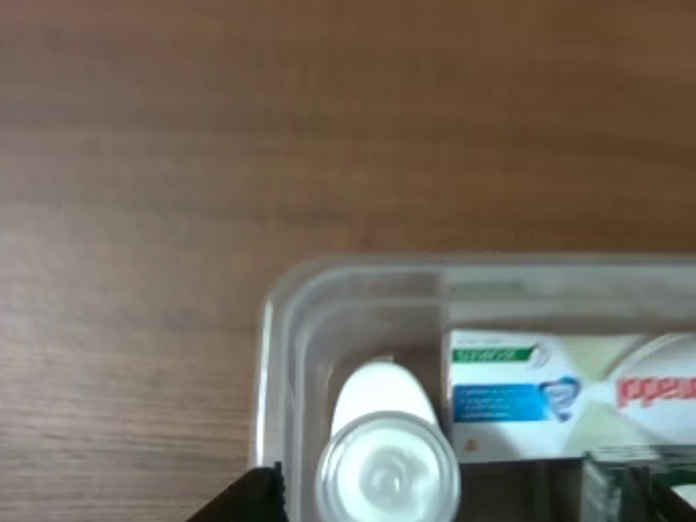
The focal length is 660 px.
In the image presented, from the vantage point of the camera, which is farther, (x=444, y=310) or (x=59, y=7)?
(x=59, y=7)

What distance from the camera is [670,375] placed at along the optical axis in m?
0.248

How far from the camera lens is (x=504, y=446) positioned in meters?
0.242

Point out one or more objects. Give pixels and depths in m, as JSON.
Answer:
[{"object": "small white bottle", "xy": [391, 490], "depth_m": 0.136}, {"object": "container", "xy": [278, 316], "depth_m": 0.192}]

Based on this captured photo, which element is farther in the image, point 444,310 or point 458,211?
point 458,211

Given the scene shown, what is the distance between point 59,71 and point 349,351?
18.9 cm

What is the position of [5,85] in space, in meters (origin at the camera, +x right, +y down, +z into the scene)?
(-0.154, -0.080, 0.329)

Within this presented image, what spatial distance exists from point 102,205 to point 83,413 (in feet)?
0.296

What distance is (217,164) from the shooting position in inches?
12.39

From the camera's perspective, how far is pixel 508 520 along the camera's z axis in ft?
0.864

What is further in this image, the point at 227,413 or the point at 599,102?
the point at 599,102

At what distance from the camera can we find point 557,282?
0.205m

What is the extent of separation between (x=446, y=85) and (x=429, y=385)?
14.8 cm

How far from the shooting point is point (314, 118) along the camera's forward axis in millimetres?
321

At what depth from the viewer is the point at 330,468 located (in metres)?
0.138

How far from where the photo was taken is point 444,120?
319mm

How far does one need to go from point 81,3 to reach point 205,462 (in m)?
0.227

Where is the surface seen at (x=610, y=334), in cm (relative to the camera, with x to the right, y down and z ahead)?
(10.6, 3.0, 25.2)
